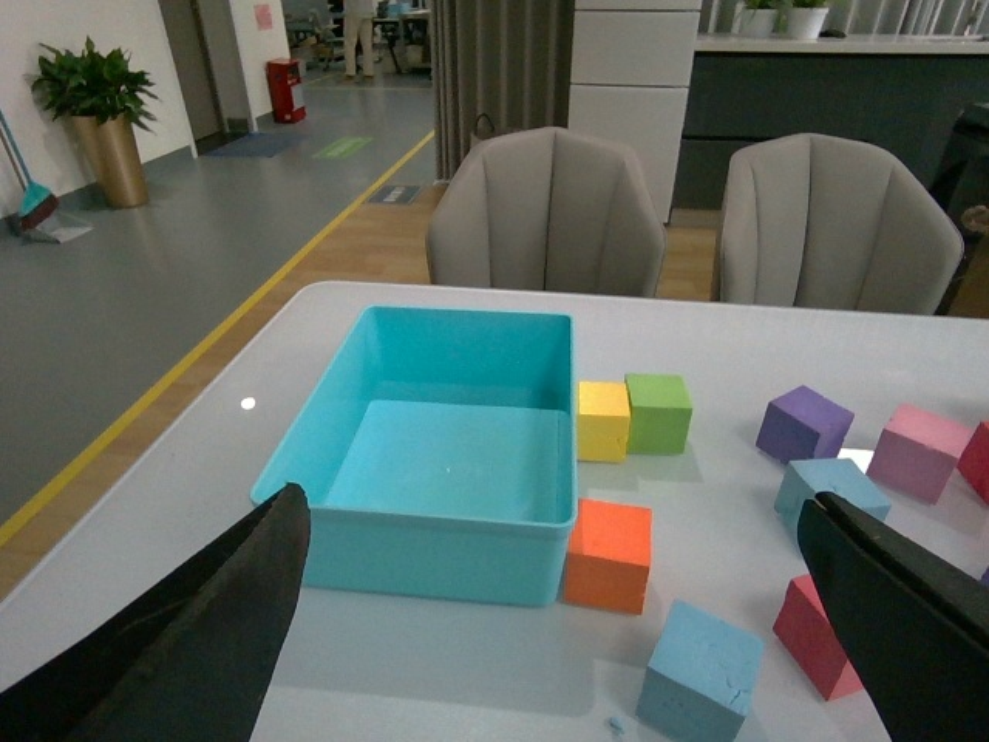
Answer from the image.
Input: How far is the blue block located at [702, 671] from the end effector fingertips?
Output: 13.0 inches.
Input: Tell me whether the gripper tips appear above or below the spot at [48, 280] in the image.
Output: Below.
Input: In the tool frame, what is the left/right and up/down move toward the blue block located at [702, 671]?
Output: Right by 4.6 inches, down by 10.5 inches.
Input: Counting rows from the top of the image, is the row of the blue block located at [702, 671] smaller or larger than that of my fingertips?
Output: Larger.
